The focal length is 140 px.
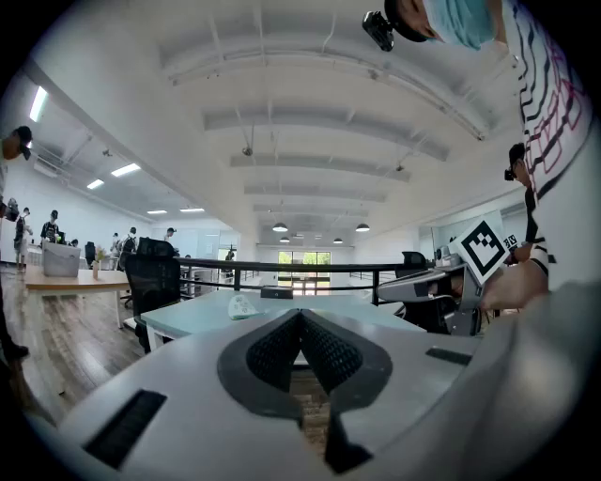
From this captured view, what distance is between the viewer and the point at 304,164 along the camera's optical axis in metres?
3.856

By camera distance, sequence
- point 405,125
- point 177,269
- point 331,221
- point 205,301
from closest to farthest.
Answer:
point 205,301 < point 177,269 < point 405,125 < point 331,221

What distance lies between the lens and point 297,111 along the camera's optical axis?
2.273 meters

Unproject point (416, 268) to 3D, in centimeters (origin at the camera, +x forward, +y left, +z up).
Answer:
(125.0, -124.2, -28.7)

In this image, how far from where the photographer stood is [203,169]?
8.643ft

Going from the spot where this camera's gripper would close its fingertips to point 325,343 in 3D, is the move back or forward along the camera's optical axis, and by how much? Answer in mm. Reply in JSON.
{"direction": "back", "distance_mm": 33}

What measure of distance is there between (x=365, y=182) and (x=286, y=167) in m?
2.811

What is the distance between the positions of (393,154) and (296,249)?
497.1 cm

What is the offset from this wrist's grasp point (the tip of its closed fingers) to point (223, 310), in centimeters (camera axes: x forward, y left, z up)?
(57.1, 42.7, -32.7)

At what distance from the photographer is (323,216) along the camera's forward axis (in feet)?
21.399

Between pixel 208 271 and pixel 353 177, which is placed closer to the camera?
pixel 208 271

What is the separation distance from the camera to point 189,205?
460.0cm

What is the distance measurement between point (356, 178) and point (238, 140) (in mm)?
3785

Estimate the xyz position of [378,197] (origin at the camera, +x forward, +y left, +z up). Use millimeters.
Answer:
(5328, -3295, 1810)

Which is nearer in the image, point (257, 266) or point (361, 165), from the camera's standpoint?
point (257, 266)

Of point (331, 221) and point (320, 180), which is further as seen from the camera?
point (331, 221)

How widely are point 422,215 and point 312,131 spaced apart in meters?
4.499

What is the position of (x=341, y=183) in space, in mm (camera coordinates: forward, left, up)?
(4790, -1500, 2071)

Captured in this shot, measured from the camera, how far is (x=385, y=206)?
5.363m

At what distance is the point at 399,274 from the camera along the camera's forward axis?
47.20 inches

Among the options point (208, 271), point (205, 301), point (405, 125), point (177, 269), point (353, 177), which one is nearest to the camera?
point (205, 301)

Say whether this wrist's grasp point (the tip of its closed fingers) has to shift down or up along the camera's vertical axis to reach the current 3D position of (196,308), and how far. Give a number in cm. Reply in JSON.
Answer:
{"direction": "down", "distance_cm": 31.6}

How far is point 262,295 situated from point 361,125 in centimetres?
362.3

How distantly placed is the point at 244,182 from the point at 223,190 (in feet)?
4.421

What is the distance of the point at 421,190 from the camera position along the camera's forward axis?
12.658 feet

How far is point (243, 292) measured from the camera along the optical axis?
114.1cm

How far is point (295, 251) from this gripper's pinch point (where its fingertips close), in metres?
6.111
